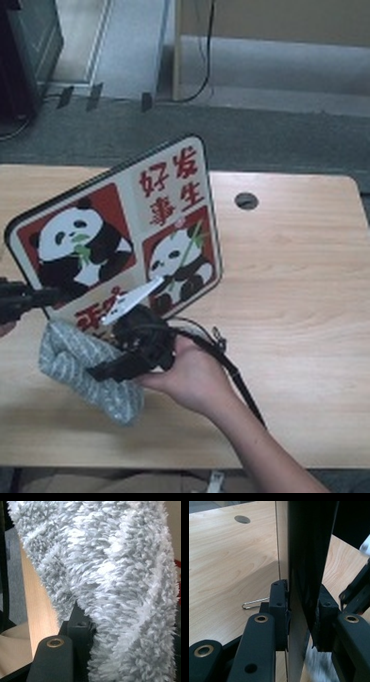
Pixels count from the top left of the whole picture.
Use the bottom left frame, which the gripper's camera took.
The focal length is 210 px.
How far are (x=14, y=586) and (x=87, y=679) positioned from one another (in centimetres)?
125.0

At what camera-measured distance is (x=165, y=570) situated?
75mm

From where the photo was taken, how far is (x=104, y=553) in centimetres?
7.7

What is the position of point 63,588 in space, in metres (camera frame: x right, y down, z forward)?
(-0.012, -0.001, 0.097)

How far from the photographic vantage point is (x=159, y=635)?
71 millimetres

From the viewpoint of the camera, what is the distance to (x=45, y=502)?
8.9 cm

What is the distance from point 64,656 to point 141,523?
0.178ft

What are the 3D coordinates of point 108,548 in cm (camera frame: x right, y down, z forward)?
(0.7, -1.6, 7.6)

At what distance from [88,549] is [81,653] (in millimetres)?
39

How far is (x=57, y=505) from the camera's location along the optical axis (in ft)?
0.28

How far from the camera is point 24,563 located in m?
0.29

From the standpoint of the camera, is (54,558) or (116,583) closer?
(116,583)

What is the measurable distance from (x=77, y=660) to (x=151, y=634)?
29 millimetres

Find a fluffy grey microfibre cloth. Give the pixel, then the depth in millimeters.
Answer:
(110, 580), 74 millimeters

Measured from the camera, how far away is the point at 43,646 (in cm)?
7.1

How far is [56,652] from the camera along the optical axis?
0.07m

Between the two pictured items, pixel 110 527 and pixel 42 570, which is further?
pixel 42 570
